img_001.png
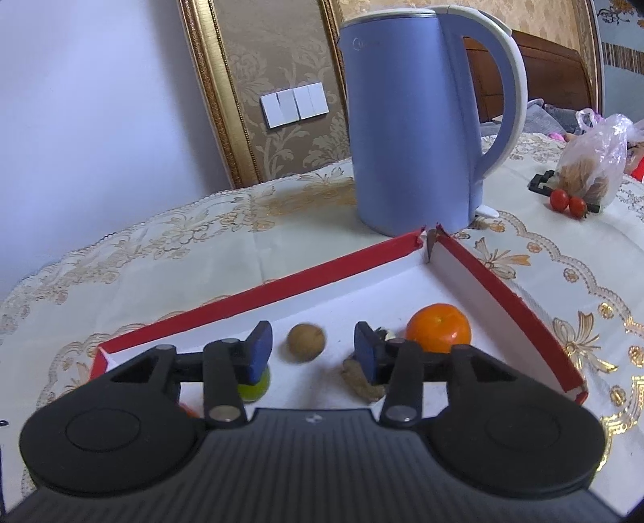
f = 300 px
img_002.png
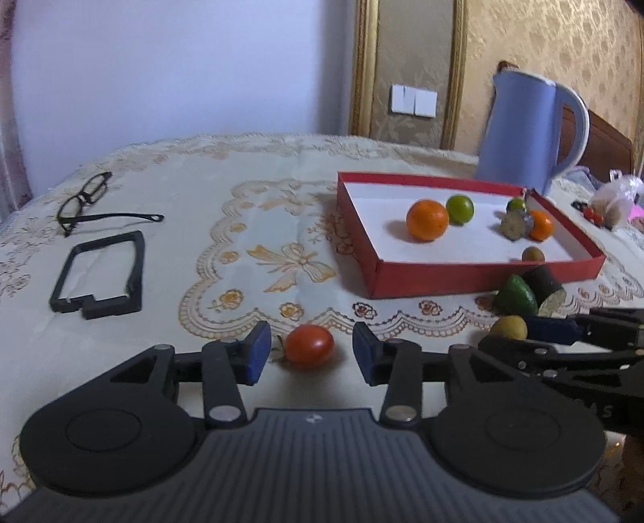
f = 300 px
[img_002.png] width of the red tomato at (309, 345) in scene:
28mm
